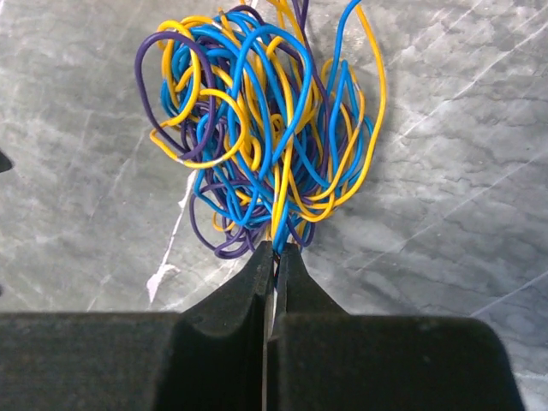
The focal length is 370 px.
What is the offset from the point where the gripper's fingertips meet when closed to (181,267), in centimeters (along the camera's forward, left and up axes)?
(5.0, 5.1, -1.5)

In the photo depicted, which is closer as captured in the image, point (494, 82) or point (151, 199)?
point (494, 82)

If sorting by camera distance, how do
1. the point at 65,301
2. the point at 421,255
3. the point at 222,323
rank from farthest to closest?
the point at 65,301 > the point at 421,255 > the point at 222,323

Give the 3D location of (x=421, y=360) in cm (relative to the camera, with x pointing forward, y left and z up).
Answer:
(3.0, -1.2, -1.3)

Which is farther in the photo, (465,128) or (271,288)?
(465,128)

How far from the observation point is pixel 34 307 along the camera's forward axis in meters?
0.261

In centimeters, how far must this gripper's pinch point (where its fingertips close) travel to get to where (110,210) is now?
10.9

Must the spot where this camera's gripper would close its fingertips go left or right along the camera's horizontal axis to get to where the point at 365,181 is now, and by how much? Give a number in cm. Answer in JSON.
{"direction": "right", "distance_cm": 3.5}

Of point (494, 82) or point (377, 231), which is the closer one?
point (494, 82)

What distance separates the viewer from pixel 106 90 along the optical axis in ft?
0.610

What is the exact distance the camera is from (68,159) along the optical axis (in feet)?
0.686

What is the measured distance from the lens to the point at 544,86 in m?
0.117

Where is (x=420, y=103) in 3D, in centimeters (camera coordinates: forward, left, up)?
(13.3, -5.4, 3.8)

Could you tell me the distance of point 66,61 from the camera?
7.49 inches

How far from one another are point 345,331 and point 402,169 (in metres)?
0.121

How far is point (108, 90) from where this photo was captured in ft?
0.608

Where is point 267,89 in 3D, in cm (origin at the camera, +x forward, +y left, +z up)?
(12.9, 0.2, 4.0)

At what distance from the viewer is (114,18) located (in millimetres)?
173

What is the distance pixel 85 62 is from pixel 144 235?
0.299 feet

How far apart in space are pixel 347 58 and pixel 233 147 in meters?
0.057

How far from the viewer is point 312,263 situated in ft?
0.553

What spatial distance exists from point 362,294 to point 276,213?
0.204 ft

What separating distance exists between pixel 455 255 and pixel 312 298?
84 mm

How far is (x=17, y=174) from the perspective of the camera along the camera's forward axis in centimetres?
22.9

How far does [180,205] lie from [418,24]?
13.1cm

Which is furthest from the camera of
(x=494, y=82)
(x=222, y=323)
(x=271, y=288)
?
(x=494, y=82)

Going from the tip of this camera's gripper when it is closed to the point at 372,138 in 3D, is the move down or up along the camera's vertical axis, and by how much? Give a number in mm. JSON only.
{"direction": "up", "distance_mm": 43}
